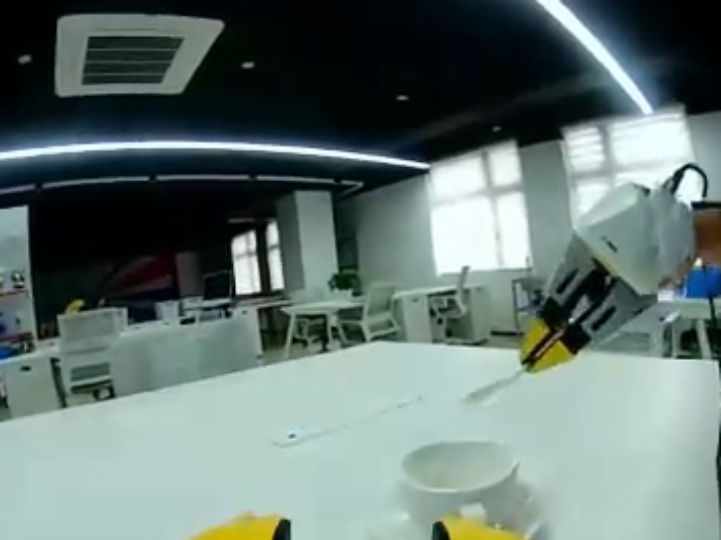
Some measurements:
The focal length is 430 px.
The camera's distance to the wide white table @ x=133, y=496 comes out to 0.41 meters.
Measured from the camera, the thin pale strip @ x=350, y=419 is 0.67 meters away.
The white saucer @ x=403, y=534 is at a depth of 0.32 meters.
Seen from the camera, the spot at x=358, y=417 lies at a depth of 0.67 meters.
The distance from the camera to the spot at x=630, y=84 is 3.26 meters.
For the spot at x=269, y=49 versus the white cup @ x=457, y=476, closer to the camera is the white cup @ x=457, y=476.
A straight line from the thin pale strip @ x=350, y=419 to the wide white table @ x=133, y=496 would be 0.37 meters long.
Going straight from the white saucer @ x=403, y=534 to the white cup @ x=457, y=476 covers 0.07 meters.
